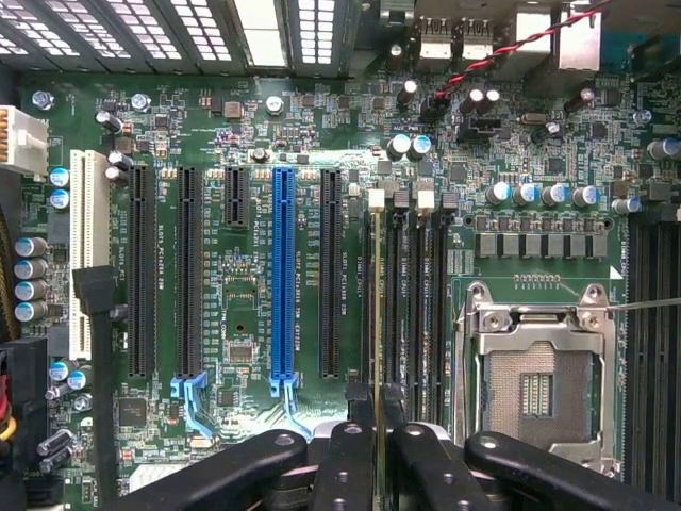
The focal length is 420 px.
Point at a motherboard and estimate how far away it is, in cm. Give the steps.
Location: (259, 210)
Opposite edges: (31, 291), (626, 289)
Apparent size = sqrt((626 - 31)^2 + (291 - 289)^2) = 595 px
True size: about 26.7 cm
Distance from the camera = focal length * true size / apparent size = 420 * 26.7 / 595 = 18.8 cm
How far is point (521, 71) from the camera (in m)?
0.183
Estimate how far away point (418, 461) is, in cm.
9.0
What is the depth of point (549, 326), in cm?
18.8
